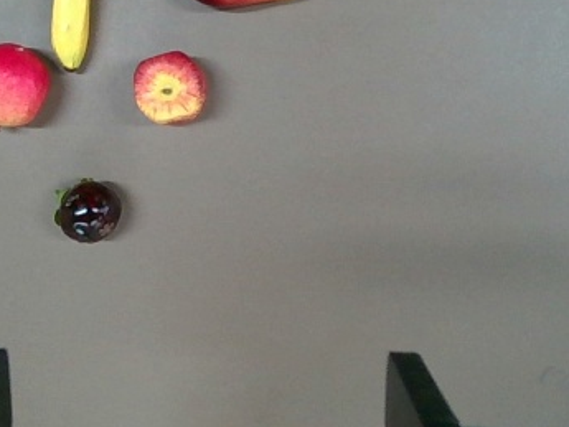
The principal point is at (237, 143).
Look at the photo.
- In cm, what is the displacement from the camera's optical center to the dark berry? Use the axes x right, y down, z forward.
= (-14.1, 6.1, 61.6)
